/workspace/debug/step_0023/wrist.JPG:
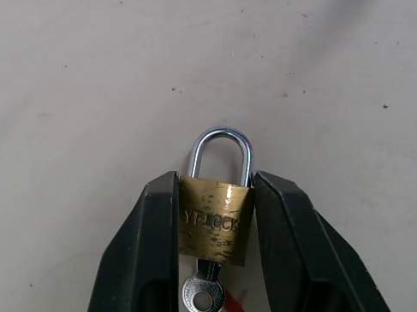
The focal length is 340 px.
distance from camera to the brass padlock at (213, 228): 98 millimetres
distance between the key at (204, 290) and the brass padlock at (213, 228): 19 millimetres
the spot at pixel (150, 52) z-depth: 124 millimetres
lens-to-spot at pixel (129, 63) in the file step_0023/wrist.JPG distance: 123 millimetres
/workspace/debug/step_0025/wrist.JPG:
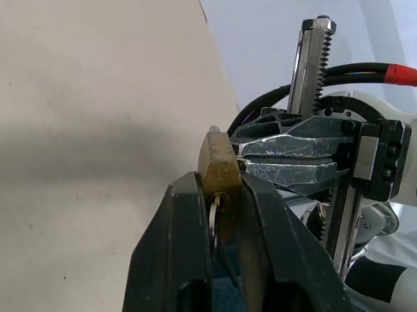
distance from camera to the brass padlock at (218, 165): 90 millimetres
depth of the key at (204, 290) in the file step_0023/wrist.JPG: 98 millimetres
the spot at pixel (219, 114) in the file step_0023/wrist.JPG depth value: 113 millimetres
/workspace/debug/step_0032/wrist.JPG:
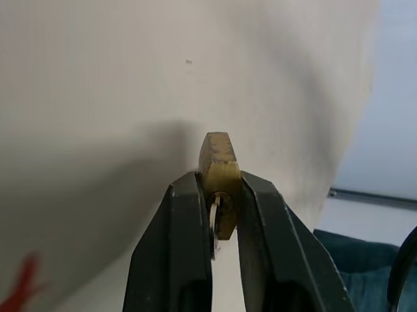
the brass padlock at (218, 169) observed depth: 91 millimetres
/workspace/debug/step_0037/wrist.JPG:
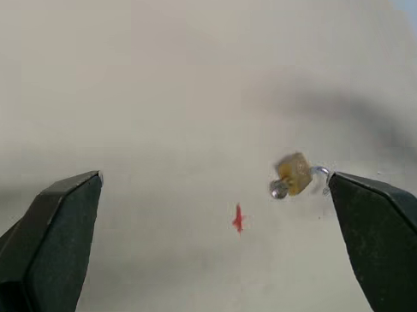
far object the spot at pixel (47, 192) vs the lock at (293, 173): the lock at (293, 173)
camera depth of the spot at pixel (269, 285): 179 millimetres
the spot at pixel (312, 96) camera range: 263 millimetres
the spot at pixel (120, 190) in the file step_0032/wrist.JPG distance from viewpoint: 86 millimetres
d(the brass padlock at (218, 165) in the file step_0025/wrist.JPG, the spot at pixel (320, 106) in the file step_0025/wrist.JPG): 98 millimetres
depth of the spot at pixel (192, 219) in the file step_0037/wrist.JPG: 160 millimetres
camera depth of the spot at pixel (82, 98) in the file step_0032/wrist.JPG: 75 millimetres
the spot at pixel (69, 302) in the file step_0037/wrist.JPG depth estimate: 74 millimetres
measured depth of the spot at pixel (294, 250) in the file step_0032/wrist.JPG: 65 millimetres
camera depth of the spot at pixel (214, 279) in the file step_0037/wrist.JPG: 158 millimetres
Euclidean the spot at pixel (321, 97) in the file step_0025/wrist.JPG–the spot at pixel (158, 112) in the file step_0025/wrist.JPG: 180 millimetres
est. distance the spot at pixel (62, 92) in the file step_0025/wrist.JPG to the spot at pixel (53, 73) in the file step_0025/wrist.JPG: 12 millimetres
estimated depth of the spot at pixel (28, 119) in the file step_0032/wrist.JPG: 65 millimetres
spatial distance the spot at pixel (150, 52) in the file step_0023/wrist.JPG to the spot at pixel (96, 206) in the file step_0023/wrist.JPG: 59 millimetres
